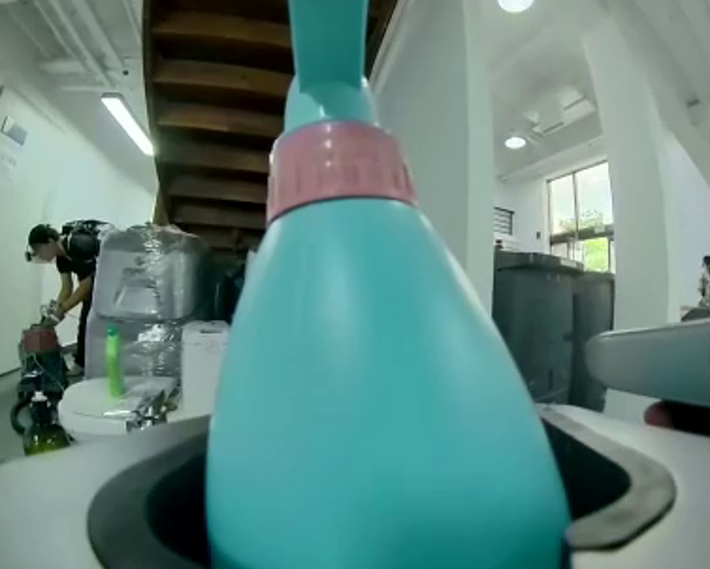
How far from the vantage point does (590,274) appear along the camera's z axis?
1.186 meters

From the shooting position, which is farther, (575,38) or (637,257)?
(575,38)

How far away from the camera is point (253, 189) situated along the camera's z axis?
207.3 cm

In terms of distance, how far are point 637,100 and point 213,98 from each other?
2.274 m

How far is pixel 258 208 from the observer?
2.288 m

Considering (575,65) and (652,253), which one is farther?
(575,65)

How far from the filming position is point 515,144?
6.066m

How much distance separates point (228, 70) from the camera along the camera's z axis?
53.37 inches

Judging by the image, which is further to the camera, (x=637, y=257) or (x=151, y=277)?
(x=151, y=277)

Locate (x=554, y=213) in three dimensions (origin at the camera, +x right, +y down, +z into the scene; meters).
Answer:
(5.307, -1.907, 6.327)

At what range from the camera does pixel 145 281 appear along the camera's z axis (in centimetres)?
117.9

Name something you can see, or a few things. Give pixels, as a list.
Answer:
- spray bottle (364,358)

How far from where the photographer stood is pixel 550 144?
5548 mm

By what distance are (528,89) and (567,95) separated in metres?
0.872

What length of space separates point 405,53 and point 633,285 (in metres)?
1.583

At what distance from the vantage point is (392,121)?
4.395ft

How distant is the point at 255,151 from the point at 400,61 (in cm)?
111.5

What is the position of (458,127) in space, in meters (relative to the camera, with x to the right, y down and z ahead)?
(0.302, -0.481, 0.751)
